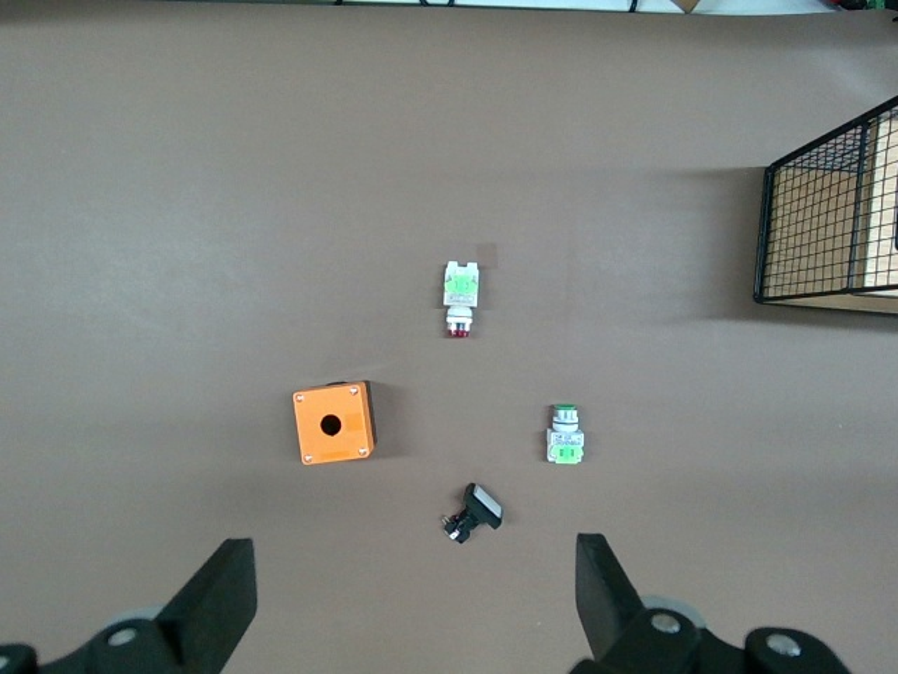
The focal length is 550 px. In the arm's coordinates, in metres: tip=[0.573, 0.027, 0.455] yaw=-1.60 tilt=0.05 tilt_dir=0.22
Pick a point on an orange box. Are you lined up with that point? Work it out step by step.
Orange box: at (334, 414)
Where the gripper would land: (450, 383)
Gap right in the image ~ -0.121 m
Gap up in the image ~ -0.026 m
Image right, in the arm's axes = (cos(yaw), sin(yaw)) = (cos(-1.60), sin(-1.60)) = (-0.029, -1.000)
Image up, in the arm's axes = (-sin(yaw), cos(yaw)) = (1.000, -0.029)
Move = gap right * image right + gap up * image up = -0.121 * (-0.029, -1.000) + (-0.026) * (1.000, -0.029) = (-0.022, 0.122) m
Target = tip + move = (0.573, 0.027) + (-0.022, 0.122) = (0.551, 0.149) m
Distance to move = sqrt((-0.022)**2 + 0.122**2) = 0.124 m
Lined up (within 0.02 m)? 0.124 >= 0.02, so no
